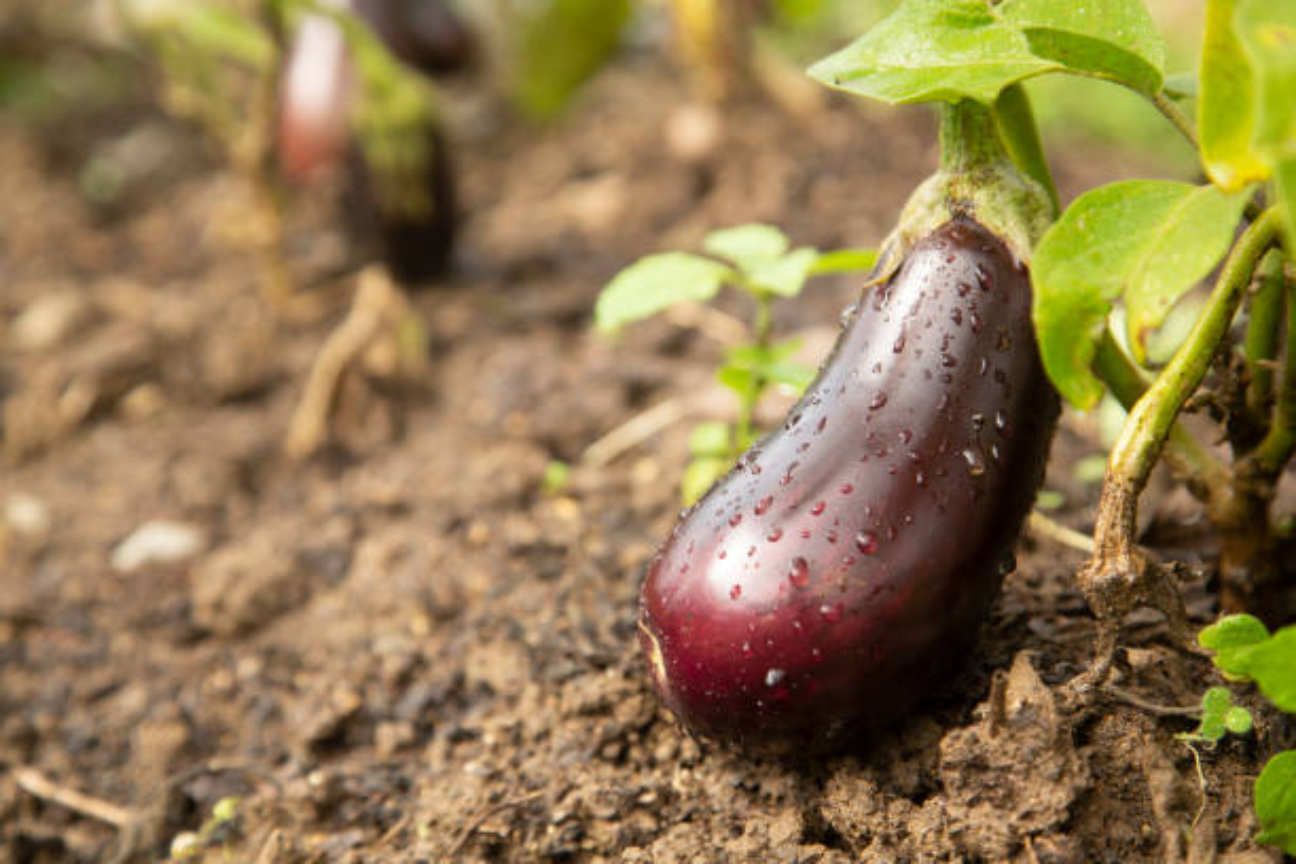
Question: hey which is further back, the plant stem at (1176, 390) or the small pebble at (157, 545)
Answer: small pebble

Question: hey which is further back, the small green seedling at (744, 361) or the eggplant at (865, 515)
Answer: small green seedling

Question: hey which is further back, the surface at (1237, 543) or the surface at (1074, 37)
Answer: surface at (1237, 543)

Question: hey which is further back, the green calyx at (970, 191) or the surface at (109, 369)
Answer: surface at (109, 369)

